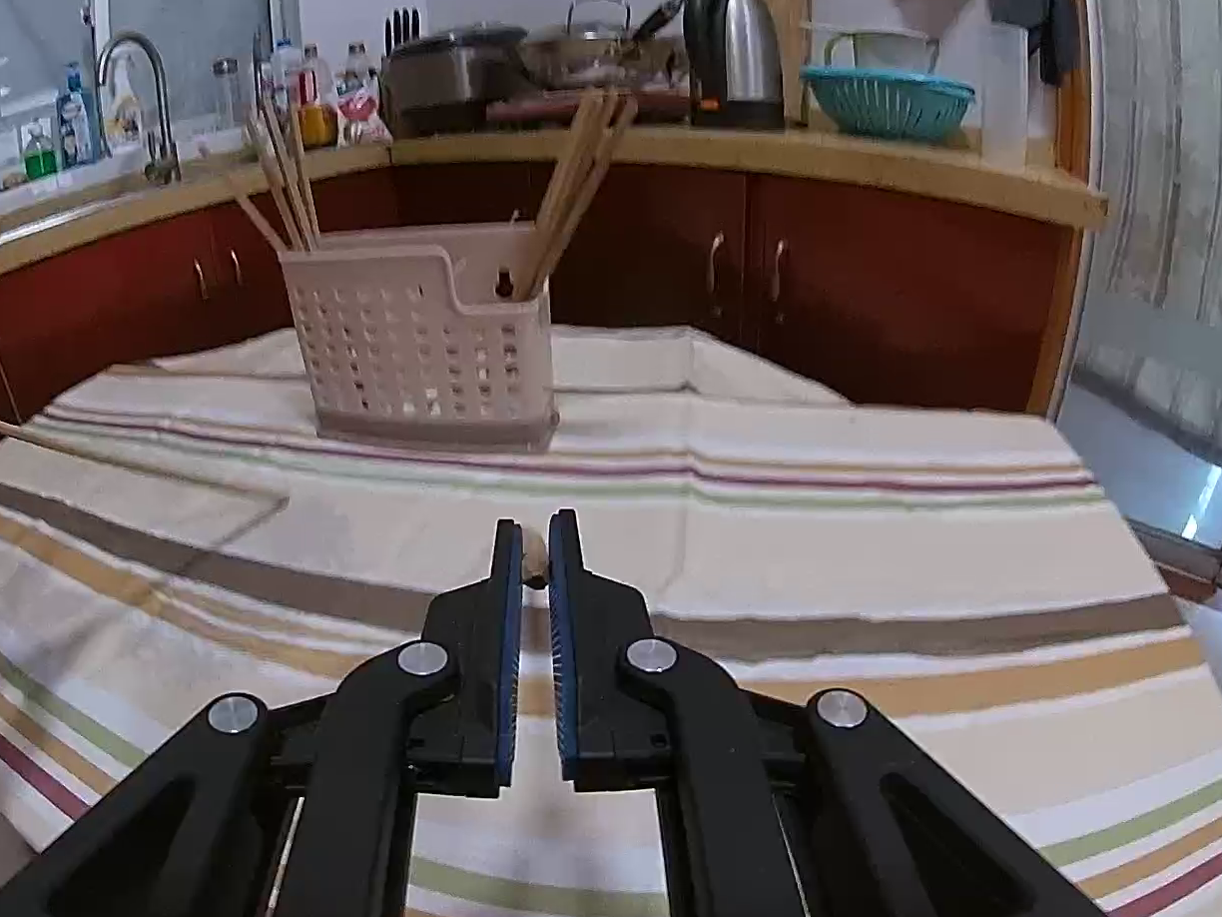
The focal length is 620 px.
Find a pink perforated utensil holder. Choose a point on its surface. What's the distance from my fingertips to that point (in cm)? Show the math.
Where the fingertips would meet: pixel (535, 556), depth ≈ 12.9 cm
Pink perforated utensil holder: pixel (414, 351), depth ≈ 39.9 cm
Forward = object depth - fingertip depth = 39.9 - 12.9 = 27.0 cm
Right of the fingertips ≈ -7.7 cm
Down from the fingertips ≈ -6.0 cm
Straight-line distance = √(forward² + right² + down²) = √(27.0² + (-7.7)² + (-6.0)²) = 28.7 cm
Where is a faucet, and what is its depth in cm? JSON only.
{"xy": [165, 157], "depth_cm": 113.1}
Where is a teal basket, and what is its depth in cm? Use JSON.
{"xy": [875, 103], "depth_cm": 73.6}
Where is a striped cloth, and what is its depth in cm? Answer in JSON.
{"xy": [59, 608], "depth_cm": 27.9}
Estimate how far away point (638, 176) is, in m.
0.749
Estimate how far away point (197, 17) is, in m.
1.305
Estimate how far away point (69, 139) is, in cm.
103.2
